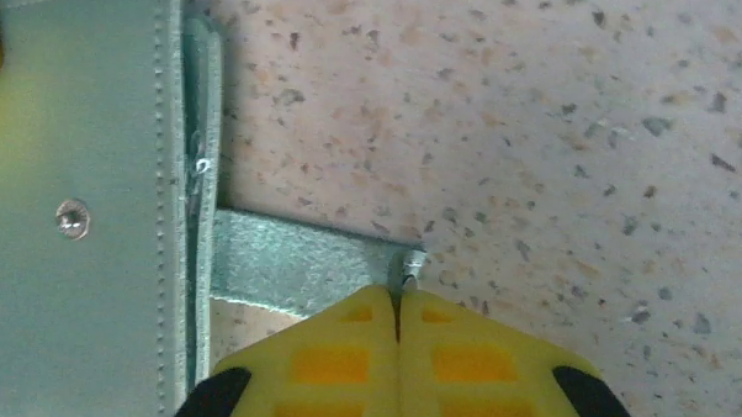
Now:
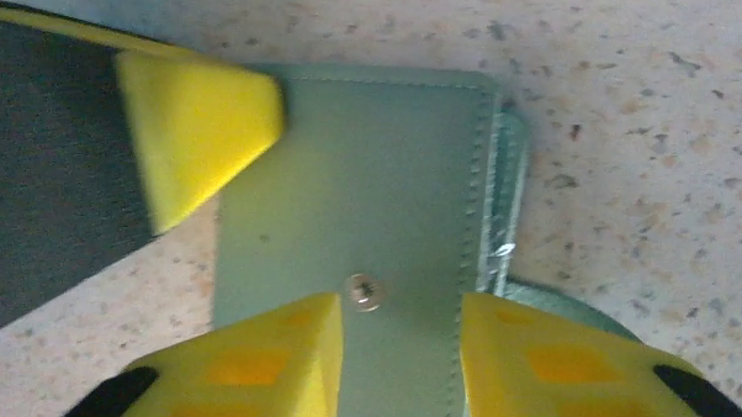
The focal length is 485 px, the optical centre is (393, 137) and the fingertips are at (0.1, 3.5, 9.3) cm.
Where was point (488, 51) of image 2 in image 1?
out of view
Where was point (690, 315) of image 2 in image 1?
[428, 229]
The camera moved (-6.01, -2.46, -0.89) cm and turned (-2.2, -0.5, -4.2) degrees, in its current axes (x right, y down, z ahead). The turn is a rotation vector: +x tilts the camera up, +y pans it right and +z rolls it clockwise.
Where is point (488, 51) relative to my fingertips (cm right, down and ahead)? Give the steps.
Same point in image 1: out of view, so can't triangulate
Estimated depth ≈ 11.5 cm
Right of the camera = (x − centre x) × depth / focal length = (488 − 393) × 11.5 / 485 = 2.3 cm
Down from the camera = (y − centre y) × depth / focal length = (51 − 137) × 11.5 / 485 = -2.0 cm
From the fingertips = (right, down, depth) − fingertips = (2.3, -2.0, 11.5) − (0.1, 3.5, 9.3) = (2.2, -5.5, 2.2) cm
Between the fingers? no
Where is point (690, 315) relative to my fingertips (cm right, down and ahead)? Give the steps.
Same point in image 1: (428, 229)
Lens distortion: small
Without the rotation = (428, 229) rotated by (2.2, 0.5, 4.2) degrees = (426, 212)
Parallax in x = 426 − 690 = -264 px
Pixels from centre = 426 − 393 = 33 px
Depth = (focal length × move right − pixels from centre × move ahead) / parallax = (485 × (-6.01) − 33 × (-0.89)) / (-264) = (-2914.85 − (-29.37)) / (-264) = -2885.48 / (-264) = 10.9 cm
Right of the camera ≈ 6.8 cm
Down from the camera ≈ 4.1 cm
From the fingertips = (right, down, depth) − fingertips = (6.8, 4.1, 10.9) − (0.1, 3.5, 9.3) = (6.7, 0.6, 1.6) cm
Between the fingers? no
